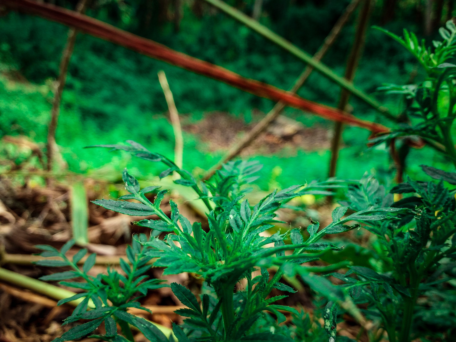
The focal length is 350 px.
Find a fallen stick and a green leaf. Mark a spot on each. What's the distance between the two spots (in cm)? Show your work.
Fallen stick: pixel (173, 118), depth ≈ 73.5 cm
Green leaf: pixel (126, 207), depth ≈ 23.2 cm
Gap across the image ≈ 14.0 cm
Depth gap = 73.5 - 23.2 = 50.3 cm
Straight-line distance = √(gap across the image² + depth gap²) = √(14.0² + 50.3²) = 52.2 cm
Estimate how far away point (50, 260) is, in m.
0.284
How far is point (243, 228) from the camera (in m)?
0.238
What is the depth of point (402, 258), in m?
0.258
